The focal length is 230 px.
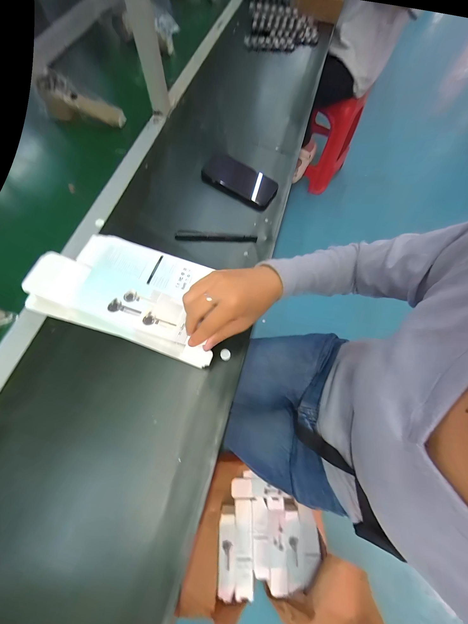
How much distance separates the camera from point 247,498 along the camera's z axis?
2.757ft

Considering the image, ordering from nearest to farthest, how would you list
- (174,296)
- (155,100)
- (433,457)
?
1. (433,457)
2. (174,296)
3. (155,100)

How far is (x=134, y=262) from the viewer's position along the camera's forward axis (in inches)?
12.63

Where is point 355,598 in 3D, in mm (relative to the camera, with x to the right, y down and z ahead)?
(367, 866, 689)

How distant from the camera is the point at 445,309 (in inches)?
8.02

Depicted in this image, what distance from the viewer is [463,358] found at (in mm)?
183

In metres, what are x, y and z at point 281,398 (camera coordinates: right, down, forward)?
(0.094, 0.170, 0.448)

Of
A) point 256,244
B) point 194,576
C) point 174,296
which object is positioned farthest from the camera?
point 194,576

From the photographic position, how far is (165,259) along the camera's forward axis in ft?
1.07

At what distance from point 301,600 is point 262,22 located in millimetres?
1827

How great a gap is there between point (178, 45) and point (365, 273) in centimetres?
135.4

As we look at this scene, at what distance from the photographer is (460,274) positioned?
0.20m

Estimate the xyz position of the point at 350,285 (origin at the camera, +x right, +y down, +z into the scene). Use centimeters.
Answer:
(18.8, -4.3, 36.6)

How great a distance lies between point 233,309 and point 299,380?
0.931ft

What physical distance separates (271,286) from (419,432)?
0.19 meters

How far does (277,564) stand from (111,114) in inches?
54.21

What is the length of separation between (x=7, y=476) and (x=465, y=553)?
1.504 feet

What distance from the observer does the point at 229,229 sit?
1.577 feet

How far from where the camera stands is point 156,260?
1.069 feet

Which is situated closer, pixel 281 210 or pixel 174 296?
pixel 174 296

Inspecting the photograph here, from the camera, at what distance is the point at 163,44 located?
599 mm

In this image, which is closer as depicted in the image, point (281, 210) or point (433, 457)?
point (433, 457)

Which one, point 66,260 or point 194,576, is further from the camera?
point 194,576
